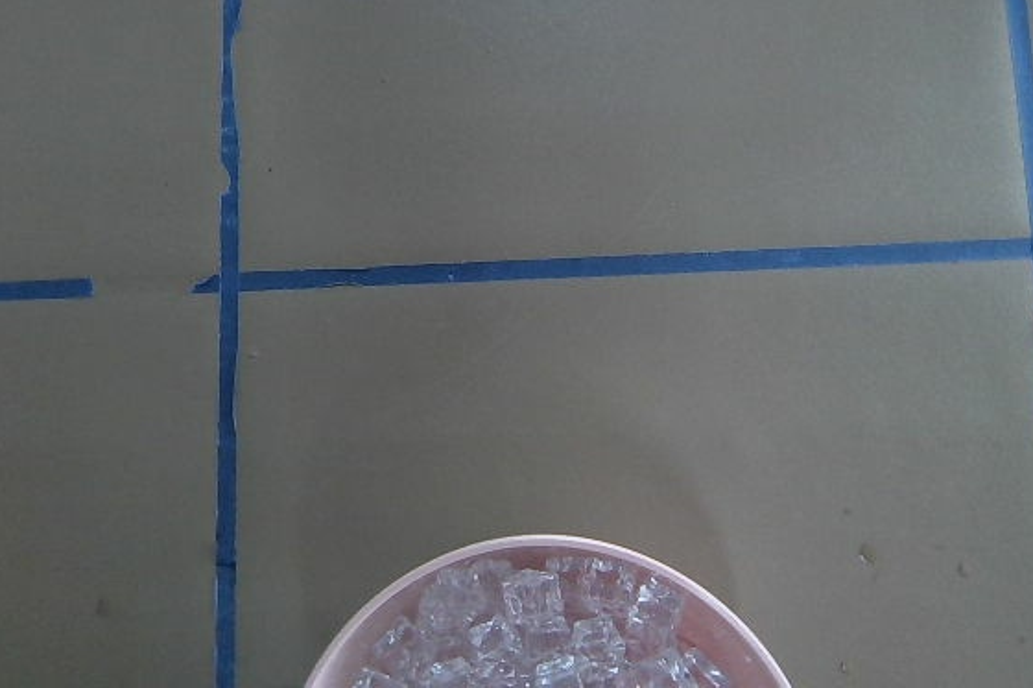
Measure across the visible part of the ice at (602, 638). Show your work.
Real span ≈ 2.0 cm
Endpoints: (572, 638), (620, 638)
Apparent span = 620 - 572 = 48 px
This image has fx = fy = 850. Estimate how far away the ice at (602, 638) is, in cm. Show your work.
Depth = focal length * real span / apparent span = 850 * 2.0 / 48 = 35.4 cm
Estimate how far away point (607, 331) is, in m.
0.42
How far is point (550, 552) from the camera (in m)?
0.33
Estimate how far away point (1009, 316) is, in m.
0.41
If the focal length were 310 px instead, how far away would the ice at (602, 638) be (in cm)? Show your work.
Depth = focal length * real span / apparent span = 310 * 2.0 / 48 = 12.9 cm
